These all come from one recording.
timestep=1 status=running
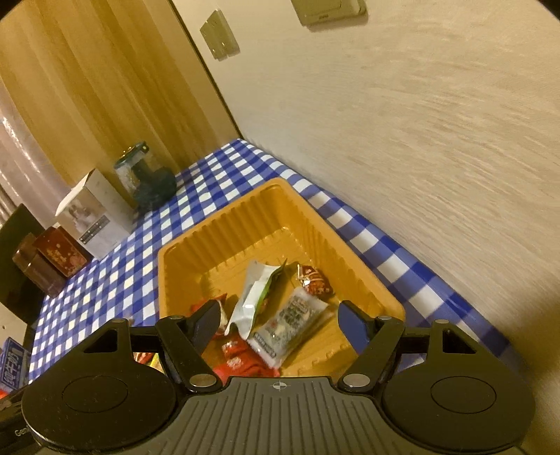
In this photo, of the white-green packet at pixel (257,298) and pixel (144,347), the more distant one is the white-green packet at pixel (257,298).
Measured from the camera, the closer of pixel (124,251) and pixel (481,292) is pixel (481,292).
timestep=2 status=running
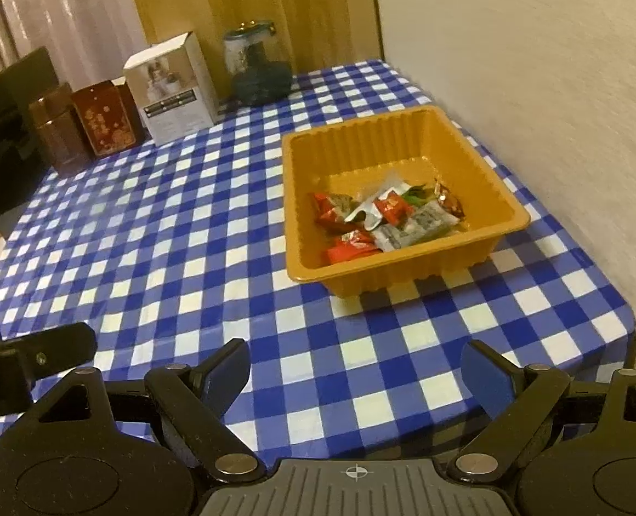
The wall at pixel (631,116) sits 0.25 m from the camera.
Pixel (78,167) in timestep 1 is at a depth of 0.56 m.
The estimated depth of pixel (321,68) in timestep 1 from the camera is 0.22 m.
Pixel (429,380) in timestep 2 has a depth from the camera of 0.31 m.
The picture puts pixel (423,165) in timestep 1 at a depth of 0.19 m.
